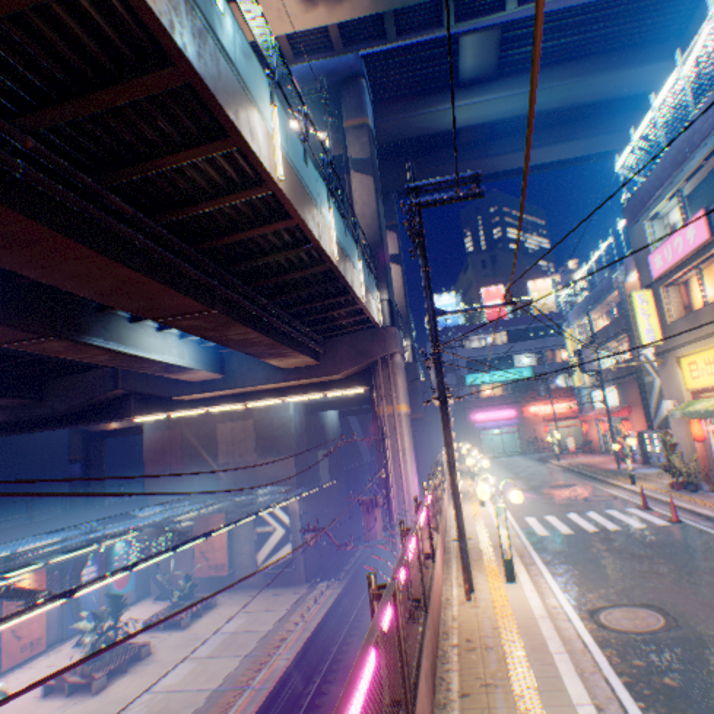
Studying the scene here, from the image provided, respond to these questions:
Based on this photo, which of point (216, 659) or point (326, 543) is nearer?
point (216, 659)

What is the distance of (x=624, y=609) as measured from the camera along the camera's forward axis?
28.4 ft

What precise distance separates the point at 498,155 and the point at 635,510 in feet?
95.5

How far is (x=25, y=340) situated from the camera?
1548cm

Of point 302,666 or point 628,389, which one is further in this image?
point 628,389

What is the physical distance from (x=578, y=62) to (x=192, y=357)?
29832mm

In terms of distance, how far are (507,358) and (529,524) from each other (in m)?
41.0

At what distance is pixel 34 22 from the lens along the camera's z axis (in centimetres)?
644

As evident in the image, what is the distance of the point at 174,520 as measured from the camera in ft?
73.0

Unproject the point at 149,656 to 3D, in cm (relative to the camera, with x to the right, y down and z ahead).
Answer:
(-1047, 1521, 2433)

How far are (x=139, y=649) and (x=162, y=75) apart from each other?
26.3m

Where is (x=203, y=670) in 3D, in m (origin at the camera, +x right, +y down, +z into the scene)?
(-6.97, 14.38, 21.83)

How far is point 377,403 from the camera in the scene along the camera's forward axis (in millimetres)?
24830

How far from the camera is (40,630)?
26.5 meters

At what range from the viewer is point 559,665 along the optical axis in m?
6.64

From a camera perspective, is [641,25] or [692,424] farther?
[641,25]

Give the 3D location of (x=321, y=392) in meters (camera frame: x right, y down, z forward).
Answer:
(-1.92, 1.97, 26.44)

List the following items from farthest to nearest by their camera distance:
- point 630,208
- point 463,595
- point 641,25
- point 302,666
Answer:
point 641,25 > point 302,666 > point 630,208 > point 463,595

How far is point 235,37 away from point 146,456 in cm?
3484

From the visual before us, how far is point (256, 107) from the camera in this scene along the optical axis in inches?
384

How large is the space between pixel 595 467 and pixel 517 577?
73.3ft

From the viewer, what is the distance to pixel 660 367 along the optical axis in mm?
19970

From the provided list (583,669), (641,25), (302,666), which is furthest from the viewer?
(641,25)
